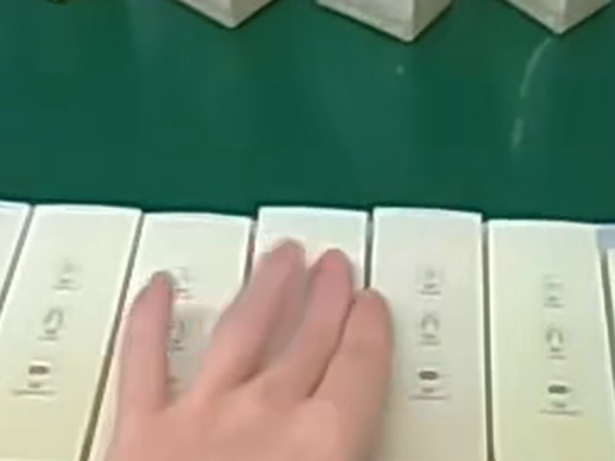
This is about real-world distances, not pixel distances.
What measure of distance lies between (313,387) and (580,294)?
110mm

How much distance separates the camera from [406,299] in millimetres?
455

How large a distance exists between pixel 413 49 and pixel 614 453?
0.906 ft

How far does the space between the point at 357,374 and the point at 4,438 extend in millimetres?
115

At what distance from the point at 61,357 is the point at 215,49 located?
0.914ft

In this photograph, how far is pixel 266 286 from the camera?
0.433 m

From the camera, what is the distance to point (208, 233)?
1.567 ft

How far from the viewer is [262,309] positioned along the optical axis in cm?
42.7

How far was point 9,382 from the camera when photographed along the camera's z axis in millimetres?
437

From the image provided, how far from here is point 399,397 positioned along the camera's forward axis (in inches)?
16.87

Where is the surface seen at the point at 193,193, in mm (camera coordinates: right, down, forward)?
(-65, -21, 744)

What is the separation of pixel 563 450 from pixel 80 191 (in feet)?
1.334

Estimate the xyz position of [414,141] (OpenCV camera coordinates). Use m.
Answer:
(0.055, -0.046, 0.662)

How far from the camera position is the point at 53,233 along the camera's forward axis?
480mm

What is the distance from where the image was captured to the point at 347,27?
648 millimetres

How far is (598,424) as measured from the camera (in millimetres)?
421

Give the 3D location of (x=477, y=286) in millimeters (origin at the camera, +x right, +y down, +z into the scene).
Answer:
(60, 20, 460)

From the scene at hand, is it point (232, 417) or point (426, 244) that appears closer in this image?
point (232, 417)

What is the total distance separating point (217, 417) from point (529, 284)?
0.432 ft
